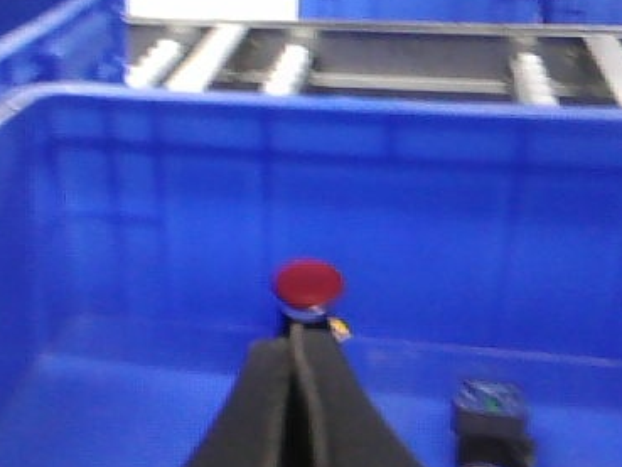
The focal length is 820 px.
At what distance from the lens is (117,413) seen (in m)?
0.451

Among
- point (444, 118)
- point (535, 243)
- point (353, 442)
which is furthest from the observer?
point (535, 243)

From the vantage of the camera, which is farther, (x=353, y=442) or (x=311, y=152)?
(x=311, y=152)

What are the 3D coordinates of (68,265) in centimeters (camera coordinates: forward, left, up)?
(49.6, 14.6, -1.9)

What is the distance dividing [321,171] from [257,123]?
0.043 m

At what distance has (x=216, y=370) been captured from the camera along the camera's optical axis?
18.93 inches

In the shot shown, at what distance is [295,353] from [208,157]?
0.354 meters

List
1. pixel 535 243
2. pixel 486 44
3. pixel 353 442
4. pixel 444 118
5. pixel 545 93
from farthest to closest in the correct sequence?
pixel 486 44 > pixel 545 93 > pixel 535 243 > pixel 444 118 > pixel 353 442

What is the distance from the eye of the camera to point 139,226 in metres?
0.482

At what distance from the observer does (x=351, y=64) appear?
3.509 feet

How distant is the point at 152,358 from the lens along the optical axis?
1.604 ft

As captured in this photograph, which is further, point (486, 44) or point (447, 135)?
point (486, 44)

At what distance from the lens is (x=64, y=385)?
46.9 centimetres

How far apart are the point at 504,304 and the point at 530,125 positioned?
10.9 cm

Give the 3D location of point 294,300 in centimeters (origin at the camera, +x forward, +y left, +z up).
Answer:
(41.9, 0.9, -3.4)

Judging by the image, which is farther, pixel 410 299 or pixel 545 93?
pixel 545 93

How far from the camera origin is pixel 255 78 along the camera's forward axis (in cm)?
107.2

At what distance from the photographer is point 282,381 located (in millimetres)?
100

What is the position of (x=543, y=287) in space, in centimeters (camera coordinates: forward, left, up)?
(46.5, -12.8, -2.9)

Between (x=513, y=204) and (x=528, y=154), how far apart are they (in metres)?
0.030

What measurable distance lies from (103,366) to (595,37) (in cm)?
70.2

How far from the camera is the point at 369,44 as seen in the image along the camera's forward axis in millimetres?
1044

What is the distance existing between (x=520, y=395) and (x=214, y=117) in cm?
21.2
